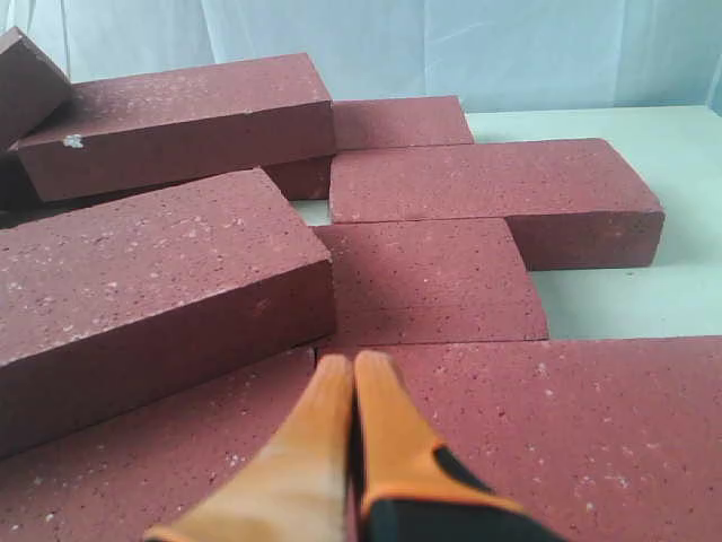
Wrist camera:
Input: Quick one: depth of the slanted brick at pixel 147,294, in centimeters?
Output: 25.6 centimeters.
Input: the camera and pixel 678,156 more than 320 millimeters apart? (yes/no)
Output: Yes.
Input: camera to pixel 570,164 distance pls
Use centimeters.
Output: 44.2 centimeters.
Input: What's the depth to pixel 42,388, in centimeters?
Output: 23.9 centimeters.
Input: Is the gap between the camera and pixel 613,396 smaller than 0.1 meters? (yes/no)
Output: No.
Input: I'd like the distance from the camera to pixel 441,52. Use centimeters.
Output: 63.1 centimeters.
